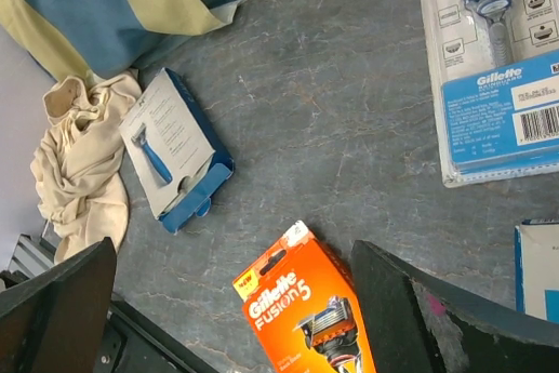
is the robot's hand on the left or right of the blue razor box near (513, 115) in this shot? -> left
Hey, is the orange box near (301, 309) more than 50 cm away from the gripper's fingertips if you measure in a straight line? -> no
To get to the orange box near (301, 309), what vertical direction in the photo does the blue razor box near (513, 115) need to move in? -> down
